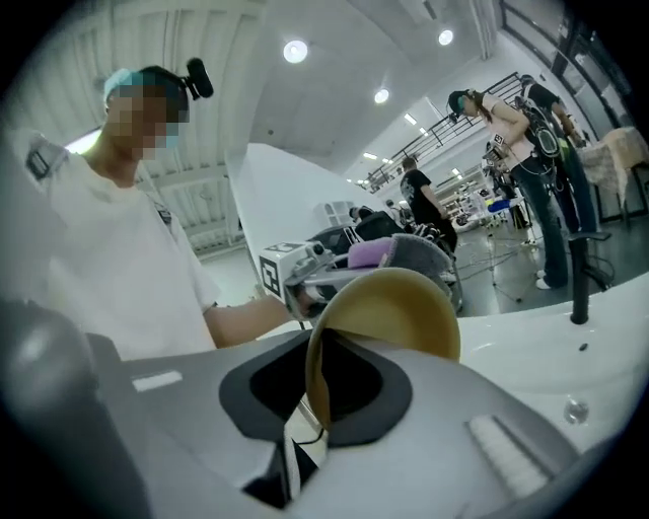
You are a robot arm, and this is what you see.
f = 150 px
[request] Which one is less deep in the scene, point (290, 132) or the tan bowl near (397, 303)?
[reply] It looks like the tan bowl near (397, 303) is nearer.
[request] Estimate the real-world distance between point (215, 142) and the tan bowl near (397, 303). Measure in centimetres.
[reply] roughly 238.1 centimetres
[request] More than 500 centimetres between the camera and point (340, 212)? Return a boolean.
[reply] False
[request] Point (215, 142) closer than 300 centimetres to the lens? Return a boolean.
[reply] True
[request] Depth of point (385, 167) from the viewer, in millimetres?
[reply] 5928 millimetres, roughly.
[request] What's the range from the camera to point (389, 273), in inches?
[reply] Close to 4.6 inches.
